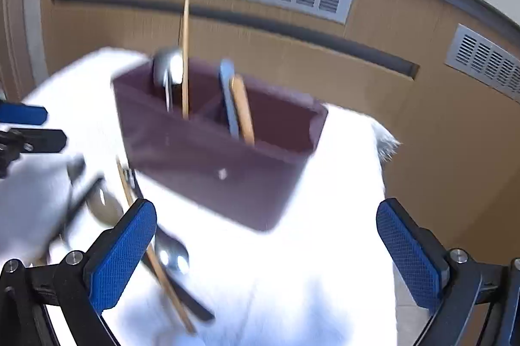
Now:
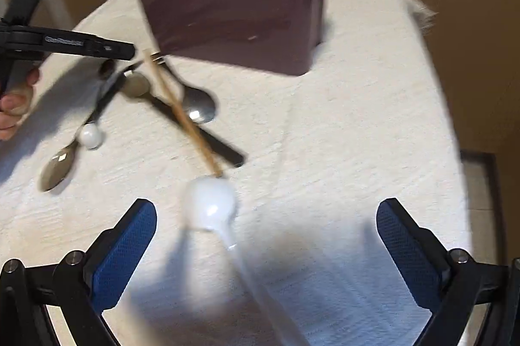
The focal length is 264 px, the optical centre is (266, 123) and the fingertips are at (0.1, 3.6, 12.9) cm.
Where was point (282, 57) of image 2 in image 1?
[253, 217]
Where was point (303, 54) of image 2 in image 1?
[275, 218]
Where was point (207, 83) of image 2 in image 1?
[179, 228]
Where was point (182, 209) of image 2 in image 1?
out of view
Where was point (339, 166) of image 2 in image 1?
[294, 330]
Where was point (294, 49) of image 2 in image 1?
[267, 214]
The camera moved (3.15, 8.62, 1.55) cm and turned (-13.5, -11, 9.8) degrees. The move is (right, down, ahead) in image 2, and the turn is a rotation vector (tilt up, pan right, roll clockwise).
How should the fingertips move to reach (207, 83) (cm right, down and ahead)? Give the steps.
In image 1: (179, 228)
Lens distortion: too large to triangulate
Estimated depth ≈ 23.9 cm
Right of the camera ≈ -5.5 cm
Down from the camera ≈ -3.7 cm
Offset = (right, down, depth) − fingertips = (-5.5, -3.7, 23.9) − (0.1, 3.6, 12.9) = (-5.6, -7.3, 11.0) cm
Would closing now pinch that exact spot? no
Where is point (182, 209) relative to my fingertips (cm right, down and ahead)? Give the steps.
In image 1: out of view, so can't triangulate
Estimated depth ≈ 15.9 cm
Right of the camera ≈ -5.5 cm
Down from the camera ≈ 5.6 cm
Offset = (right, down, depth) − fingertips = (-5.5, 5.6, 15.9) − (0.1, 3.6, 12.9) = (-5.6, 2.0, 3.0) cm
Would closing now pinch that exact spot? no
